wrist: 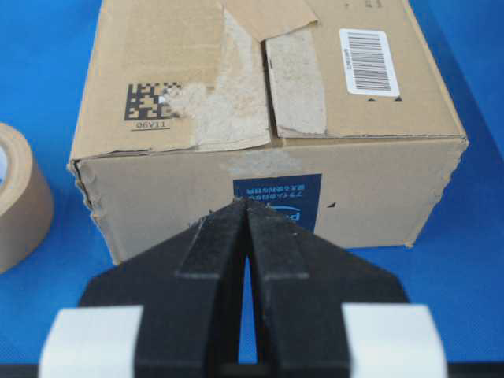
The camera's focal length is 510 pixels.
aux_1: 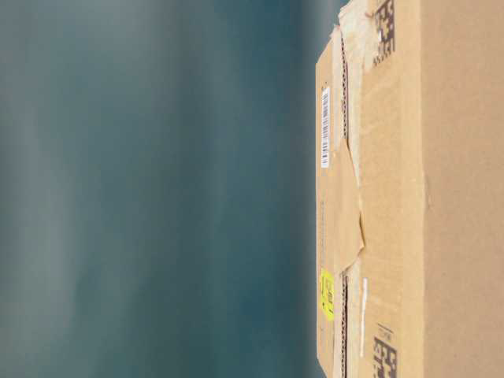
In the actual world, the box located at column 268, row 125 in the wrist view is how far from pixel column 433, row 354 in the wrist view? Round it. 0.21 m
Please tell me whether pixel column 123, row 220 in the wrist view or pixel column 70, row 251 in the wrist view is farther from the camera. Pixel column 70, row 251 in the wrist view
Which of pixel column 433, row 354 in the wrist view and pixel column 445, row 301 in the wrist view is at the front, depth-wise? Pixel column 433, row 354 in the wrist view
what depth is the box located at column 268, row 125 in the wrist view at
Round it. 0.27 m
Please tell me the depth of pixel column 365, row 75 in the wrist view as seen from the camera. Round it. 0.29 m
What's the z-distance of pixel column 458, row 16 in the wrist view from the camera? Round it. 0.51 m
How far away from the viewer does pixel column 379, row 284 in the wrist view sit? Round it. 0.08 m
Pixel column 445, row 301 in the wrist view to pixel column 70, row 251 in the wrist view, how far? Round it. 0.25 m
